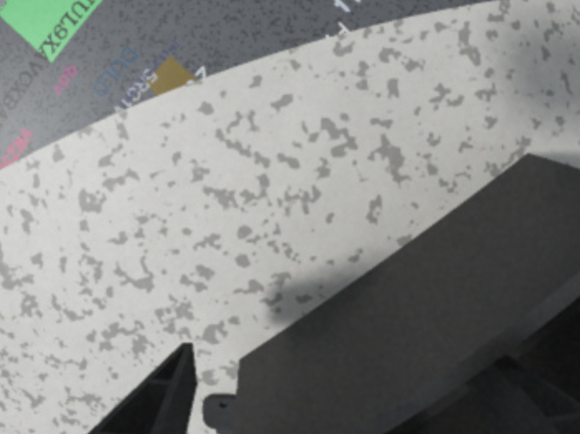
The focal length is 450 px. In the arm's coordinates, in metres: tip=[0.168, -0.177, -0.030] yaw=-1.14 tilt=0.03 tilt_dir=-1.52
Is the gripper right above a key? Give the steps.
Key: at (220, 419)
Where the gripper would land: (321, 306)
Error right in the picture ≈ -0.047 m
Error up in the picture ≈ -0.060 m
Picture right, in the arm's axes = (cos(yaw), sin(yaw)) = (cos(-1.14), sin(-1.14)) = (0.418, -0.909)
Picture up, in the arm's axes = (-sin(yaw), cos(yaw)) = (0.909, 0.418)
Move = error right × picture right + error up × picture up = -0.047 × (0.418, -0.909) + (-0.060) × (0.909, 0.418) = (-0.074, 0.018) m
Goal = tip + move = (0.168, -0.177) + (-0.074, 0.018) = (0.094, -0.159) m
Distance to move = √((-0.074)² + 0.018²) = 0.076 m
Lined up (within 0.02 m)? 0.076 ≥ 0.02, so no
